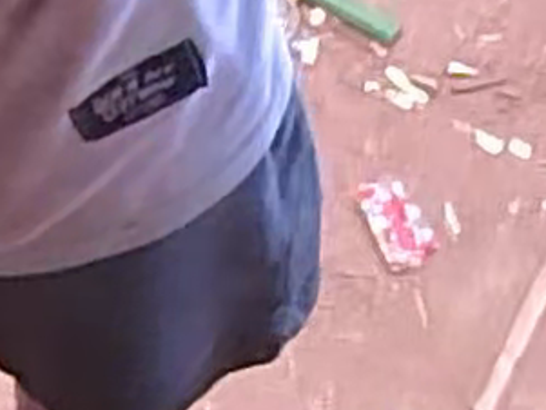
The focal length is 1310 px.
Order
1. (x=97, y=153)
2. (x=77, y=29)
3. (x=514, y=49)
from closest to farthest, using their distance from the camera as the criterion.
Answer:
1. (x=77, y=29)
2. (x=97, y=153)
3. (x=514, y=49)

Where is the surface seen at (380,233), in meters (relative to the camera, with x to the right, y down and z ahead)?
(0.123, 0.032, 1.522)

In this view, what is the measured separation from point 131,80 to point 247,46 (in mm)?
60

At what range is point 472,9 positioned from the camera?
168.9 cm

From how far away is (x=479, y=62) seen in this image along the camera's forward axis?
1638 mm

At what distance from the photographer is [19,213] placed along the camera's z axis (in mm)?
565

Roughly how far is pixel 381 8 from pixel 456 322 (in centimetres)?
43.9

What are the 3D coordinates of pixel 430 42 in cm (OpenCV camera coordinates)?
(19.8, -20.4, 166.0)

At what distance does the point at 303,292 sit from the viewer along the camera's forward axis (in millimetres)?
763

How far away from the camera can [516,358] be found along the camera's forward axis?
1469 mm

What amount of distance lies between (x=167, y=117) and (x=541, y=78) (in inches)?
45.49

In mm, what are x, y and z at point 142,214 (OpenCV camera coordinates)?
(-60, 5, 606)

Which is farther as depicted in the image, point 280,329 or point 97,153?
point 280,329

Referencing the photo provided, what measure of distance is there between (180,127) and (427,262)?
38.24 inches

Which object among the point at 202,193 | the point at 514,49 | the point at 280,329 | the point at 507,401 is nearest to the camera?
the point at 202,193

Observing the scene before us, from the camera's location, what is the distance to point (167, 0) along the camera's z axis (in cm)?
50.2

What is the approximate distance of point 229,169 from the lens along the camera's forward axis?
0.619m

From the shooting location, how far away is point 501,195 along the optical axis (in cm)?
157.0

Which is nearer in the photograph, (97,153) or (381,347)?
(97,153)

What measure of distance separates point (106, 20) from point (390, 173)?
1.097m

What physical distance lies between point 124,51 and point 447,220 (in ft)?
3.502

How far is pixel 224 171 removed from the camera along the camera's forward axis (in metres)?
0.617

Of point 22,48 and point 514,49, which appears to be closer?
point 22,48
